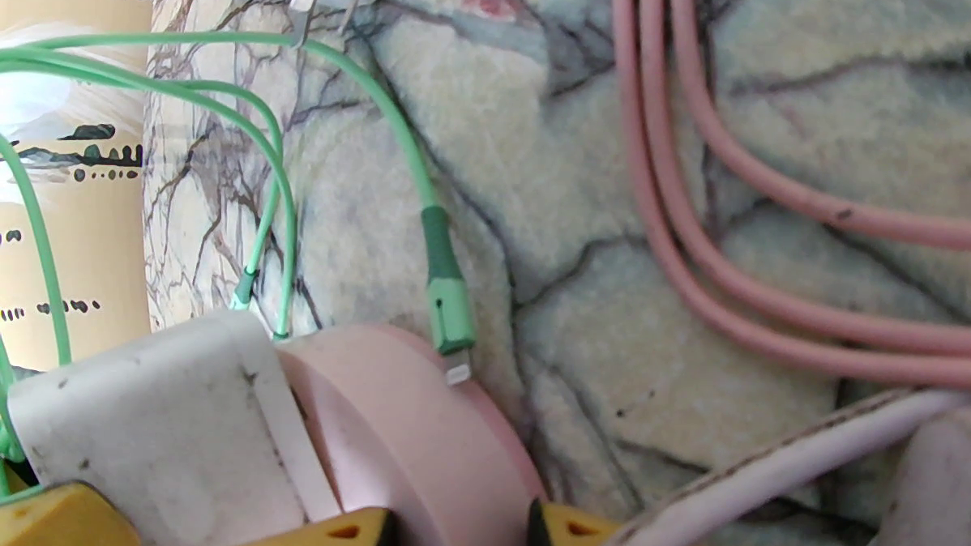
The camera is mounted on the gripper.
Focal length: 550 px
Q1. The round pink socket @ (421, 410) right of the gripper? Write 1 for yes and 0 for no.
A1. 0

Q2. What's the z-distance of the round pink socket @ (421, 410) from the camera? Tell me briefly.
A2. 10 cm from the camera.

